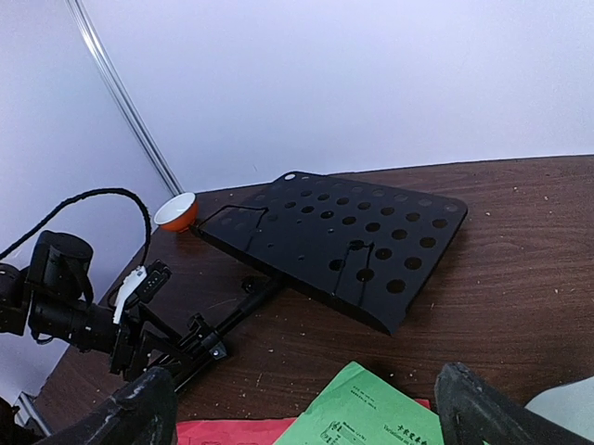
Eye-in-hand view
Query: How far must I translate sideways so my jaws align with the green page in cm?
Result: Right by 5.7 cm
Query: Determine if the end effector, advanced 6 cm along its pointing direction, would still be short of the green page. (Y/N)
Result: Y
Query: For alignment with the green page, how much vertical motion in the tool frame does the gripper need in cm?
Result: Down by 20.7 cm
